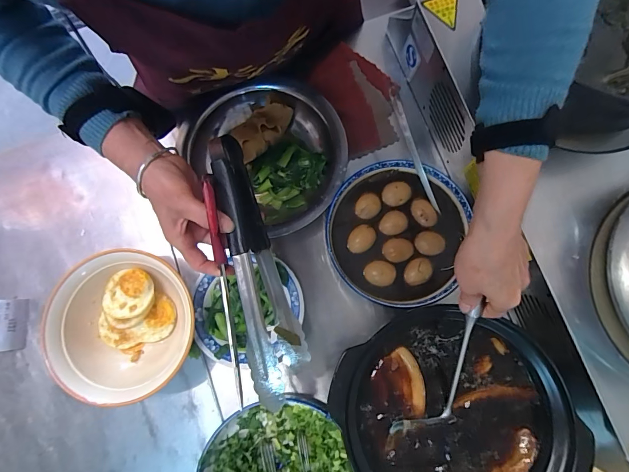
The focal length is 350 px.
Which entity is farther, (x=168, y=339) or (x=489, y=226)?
(x=168, y=339)

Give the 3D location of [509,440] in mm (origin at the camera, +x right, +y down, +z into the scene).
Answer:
(266, 278, 467)

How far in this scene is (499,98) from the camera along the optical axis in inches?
11.69

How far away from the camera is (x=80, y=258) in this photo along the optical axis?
0.586m

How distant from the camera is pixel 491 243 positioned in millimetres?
316

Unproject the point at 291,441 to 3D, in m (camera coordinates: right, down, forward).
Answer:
(-0.034, 0.296, 0.496)

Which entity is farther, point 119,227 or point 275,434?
point 119,227

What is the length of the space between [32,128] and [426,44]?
167.1 centimetres

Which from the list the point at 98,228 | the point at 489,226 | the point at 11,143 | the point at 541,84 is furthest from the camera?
the point at 11,143

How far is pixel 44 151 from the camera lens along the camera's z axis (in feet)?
1.992

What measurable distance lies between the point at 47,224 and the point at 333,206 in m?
0.492

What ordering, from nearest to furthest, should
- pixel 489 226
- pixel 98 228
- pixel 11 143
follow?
pixel 489 226 → pixel 98 228 → pixel 11 143

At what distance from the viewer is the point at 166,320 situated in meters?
0.525

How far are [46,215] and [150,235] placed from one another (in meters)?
0.180

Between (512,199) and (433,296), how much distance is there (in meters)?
0.233

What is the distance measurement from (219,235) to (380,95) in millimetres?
412

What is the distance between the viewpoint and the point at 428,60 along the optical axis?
0.529 meters

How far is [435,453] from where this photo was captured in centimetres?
46.7

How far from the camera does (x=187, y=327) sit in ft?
1.596

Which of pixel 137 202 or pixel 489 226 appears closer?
pixel 489 226

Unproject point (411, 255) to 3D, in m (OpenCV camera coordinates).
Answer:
(0.149, 0.030, 0.529)

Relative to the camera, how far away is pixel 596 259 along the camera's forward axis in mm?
444

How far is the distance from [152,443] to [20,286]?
33.1cm
